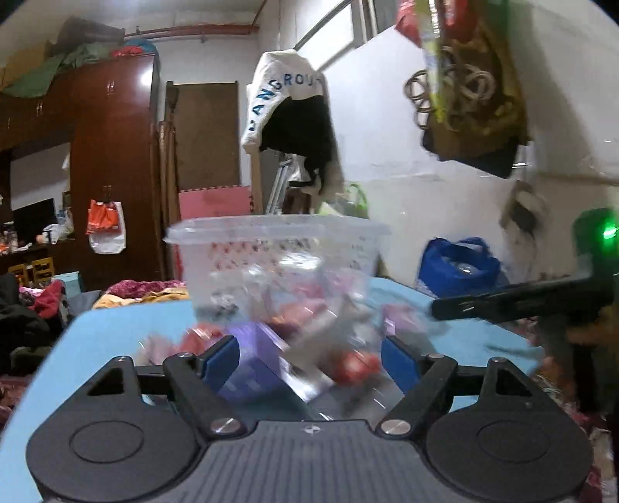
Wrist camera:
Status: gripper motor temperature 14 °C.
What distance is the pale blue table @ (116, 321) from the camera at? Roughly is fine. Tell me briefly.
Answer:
Maybe 14 in.
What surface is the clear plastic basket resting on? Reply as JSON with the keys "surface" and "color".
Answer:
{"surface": "table", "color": "light blue"}
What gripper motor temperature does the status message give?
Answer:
The status message gives a gripper motor temperature of 14 °C.
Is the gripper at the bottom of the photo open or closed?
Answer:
The gripper is open, with a gap between its two jaws.
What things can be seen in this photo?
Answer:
In view are a clear plastic basket, a pile of assorted packaged items, a light blue table, a blue bag, a brown wooden cabinet, hanging bags and cloth, and a black device with a green light.
